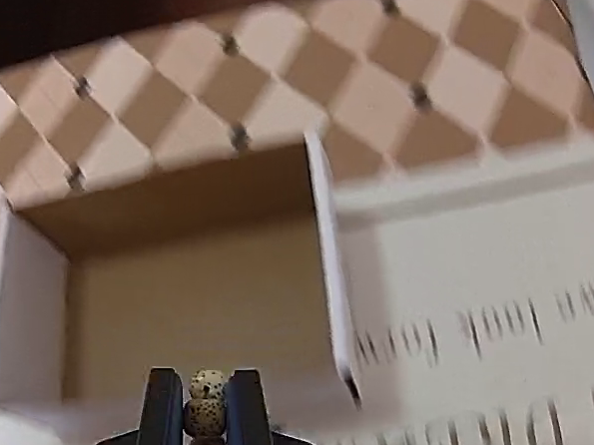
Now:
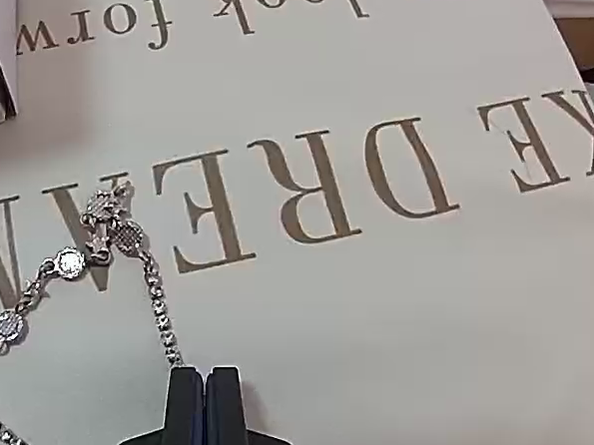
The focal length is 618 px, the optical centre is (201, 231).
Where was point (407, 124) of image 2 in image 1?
[553, 407]
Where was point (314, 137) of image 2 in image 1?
[504, 416]
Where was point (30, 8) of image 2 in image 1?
[360, 325]
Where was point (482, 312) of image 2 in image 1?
out of view
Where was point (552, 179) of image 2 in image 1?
out of view
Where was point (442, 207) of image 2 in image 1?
out of view
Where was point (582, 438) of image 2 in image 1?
out of view
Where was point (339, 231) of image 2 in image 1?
out of view
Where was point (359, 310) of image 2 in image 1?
out of view
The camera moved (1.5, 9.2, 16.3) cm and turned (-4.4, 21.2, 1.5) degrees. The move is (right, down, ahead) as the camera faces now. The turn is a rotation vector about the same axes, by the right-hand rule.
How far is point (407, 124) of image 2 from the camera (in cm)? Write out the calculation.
In image 1: (553, 407)
Lens distortion: too large to triangulate
Estimated depth ≈ 15.8 cm
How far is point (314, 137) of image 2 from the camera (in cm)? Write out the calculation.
In image 1: (504, 416)
Lens distortion: too large to triangulate
Estimated depth ≈ 15.6 cm
